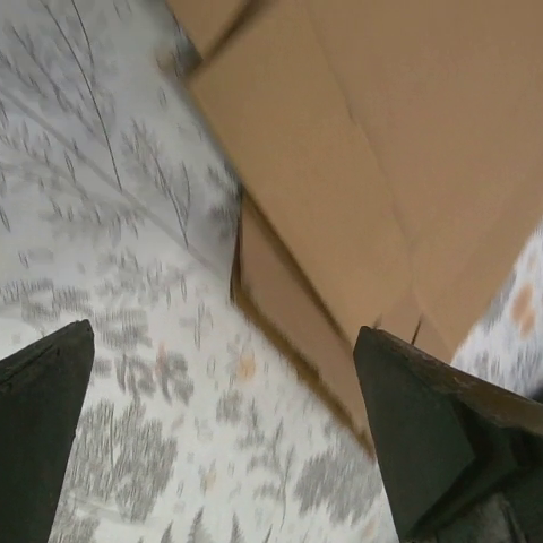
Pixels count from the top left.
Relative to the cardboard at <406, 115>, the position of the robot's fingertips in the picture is lower.
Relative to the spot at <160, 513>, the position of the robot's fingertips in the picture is higher.
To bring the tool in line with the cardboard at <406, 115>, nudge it right.
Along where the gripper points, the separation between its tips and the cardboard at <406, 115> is 15.5 cm.
